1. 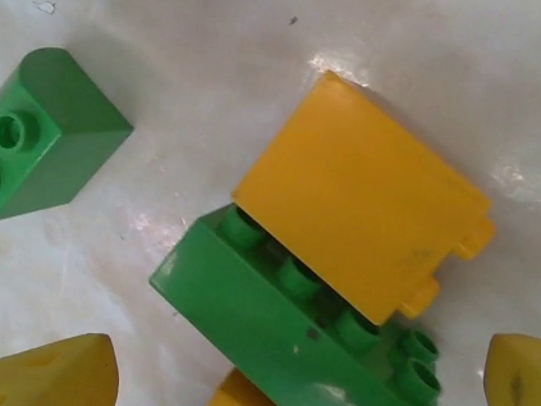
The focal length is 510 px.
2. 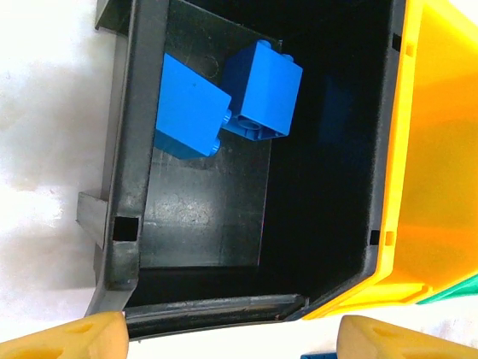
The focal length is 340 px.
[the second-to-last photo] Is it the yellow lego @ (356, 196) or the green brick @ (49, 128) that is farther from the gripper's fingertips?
the green brick
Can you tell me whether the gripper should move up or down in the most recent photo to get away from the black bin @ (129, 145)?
down
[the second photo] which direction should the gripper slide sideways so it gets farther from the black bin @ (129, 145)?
right
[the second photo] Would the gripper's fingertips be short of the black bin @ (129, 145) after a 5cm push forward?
no
